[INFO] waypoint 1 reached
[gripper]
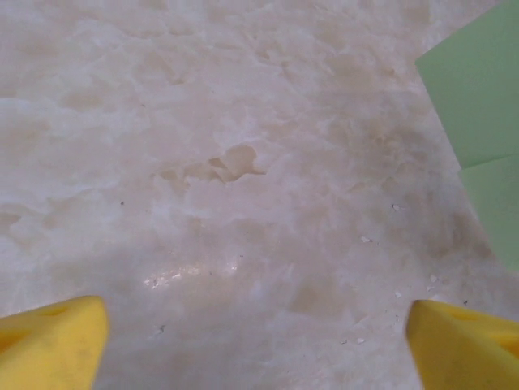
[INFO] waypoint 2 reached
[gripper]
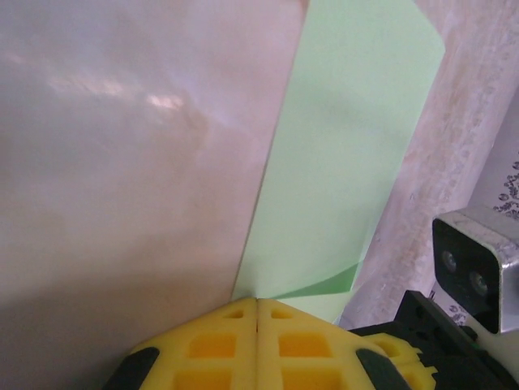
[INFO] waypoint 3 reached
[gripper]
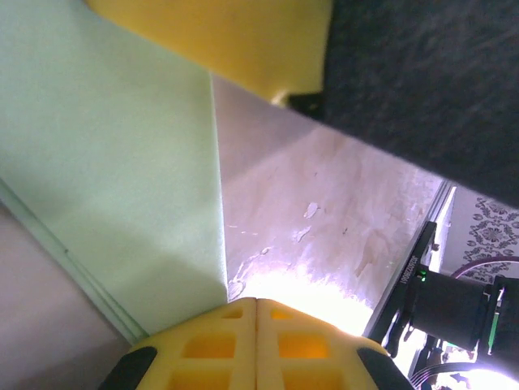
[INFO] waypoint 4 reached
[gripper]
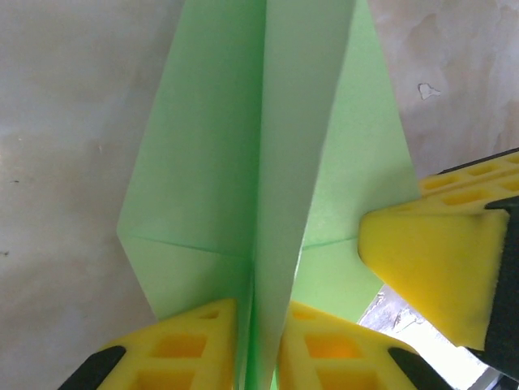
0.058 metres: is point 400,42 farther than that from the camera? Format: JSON {"answer": true}
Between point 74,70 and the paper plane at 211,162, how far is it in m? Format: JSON {"answer_m": 0.040}
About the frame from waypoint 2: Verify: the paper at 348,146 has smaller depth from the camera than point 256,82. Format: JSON {"answer": false}
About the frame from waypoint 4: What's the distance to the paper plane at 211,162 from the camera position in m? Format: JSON {"answer_m": 0.088}
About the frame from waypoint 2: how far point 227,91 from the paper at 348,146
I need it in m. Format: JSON {"answer_m": 0.061}
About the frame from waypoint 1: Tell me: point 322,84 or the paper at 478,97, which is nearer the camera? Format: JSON {"answer": "paper at 478,97"}
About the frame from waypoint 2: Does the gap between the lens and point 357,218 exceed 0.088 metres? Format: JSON {"answer": true}
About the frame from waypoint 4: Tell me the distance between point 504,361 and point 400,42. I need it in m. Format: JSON {"answer_m": 0.113}
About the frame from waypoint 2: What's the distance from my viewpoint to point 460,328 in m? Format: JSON {"answer_m": 0.165}
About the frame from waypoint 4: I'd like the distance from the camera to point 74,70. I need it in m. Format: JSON {"answer_m": 0.075}
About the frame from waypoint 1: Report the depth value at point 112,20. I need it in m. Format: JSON {"answer_m": 0.237}
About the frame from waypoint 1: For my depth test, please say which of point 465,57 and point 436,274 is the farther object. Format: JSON {"answer": "point 436,274"}
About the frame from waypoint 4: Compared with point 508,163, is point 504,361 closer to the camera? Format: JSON {"answer": true}
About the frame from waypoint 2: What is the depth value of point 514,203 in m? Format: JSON {"answer_m": 0.560}
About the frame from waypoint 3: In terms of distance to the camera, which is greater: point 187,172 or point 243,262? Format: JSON {"answer": "point 243,262"}
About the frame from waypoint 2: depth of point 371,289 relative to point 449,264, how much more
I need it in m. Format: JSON {"answer_m": 0.061}
